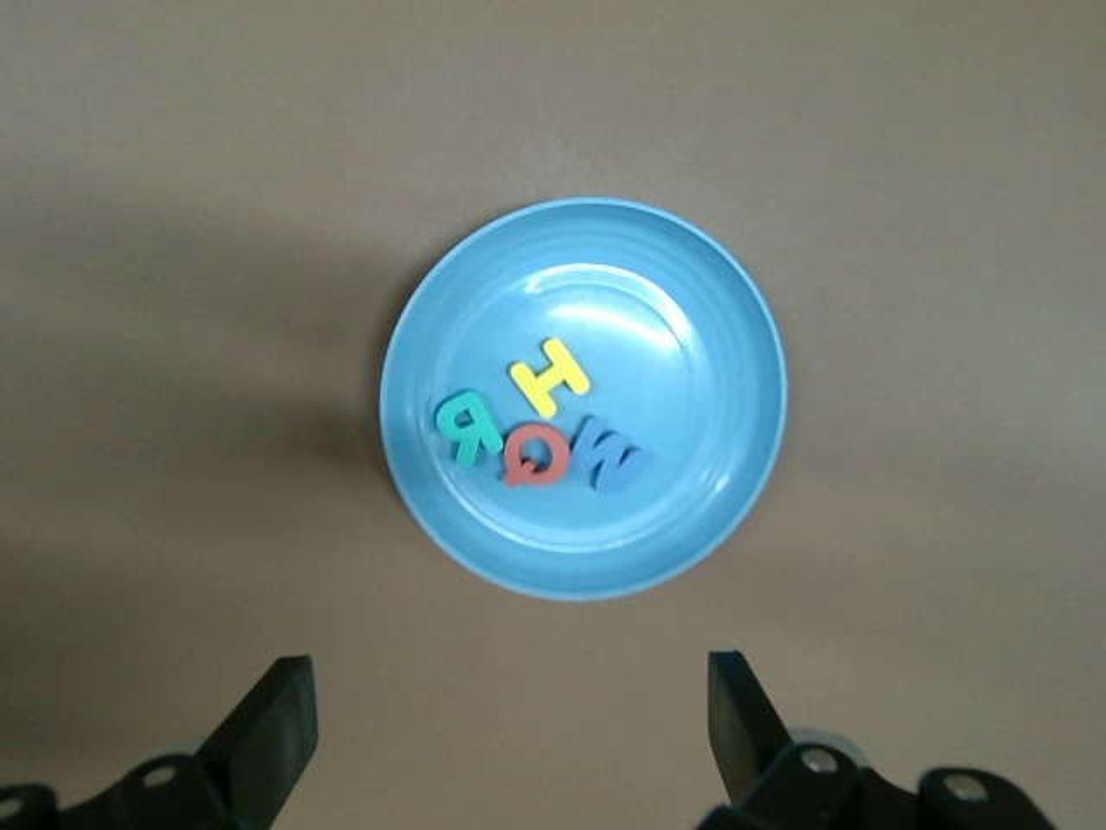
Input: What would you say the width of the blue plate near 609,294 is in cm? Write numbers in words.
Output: twenty centimetres
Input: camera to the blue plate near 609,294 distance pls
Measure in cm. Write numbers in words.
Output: thirty-three centimetres
